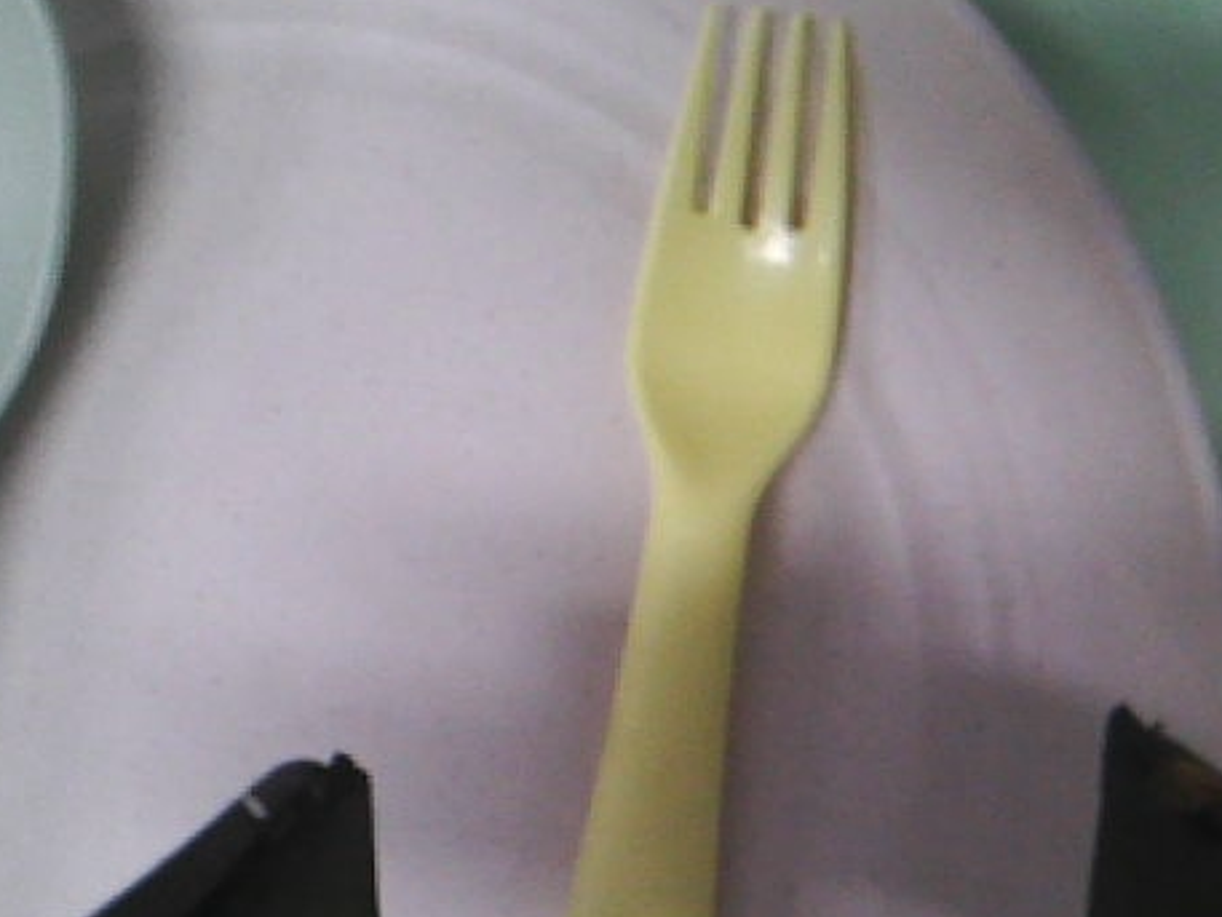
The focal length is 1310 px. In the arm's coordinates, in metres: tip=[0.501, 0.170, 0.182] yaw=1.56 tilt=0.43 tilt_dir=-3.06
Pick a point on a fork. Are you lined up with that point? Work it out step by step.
Fork: pixel (704, 602)
Where the gripper would land: (747, 764)
Error right in the image ≈ -0.004 m
Error up in the image ≈ 0.021 m
Image right, in the arm's axes = (cos(yaw), sin(yaw)) = (cos(1.56), sin(1.56)) = (0.011, 1.000)
Image up, in the arm's axes = (-sin(yaw), cos(yaw)) = (-1.000, 0.011)
Move = error right * image right + error up * image up = -0.004 * (0.011, 1.000) + 0.021 * (-1.000, 0.011) = (-0.021, -0.004) m
Goal = tip + move = (0.501, 0.170) + (-0.021, -0.004) = (0.480, 0.166) m
Distance to move = sqrt((-0.021)^2 + (-0.004)^2) = 0.021 m
Lined up (within 0.02 m)? 0.021 >= 0.02, so no
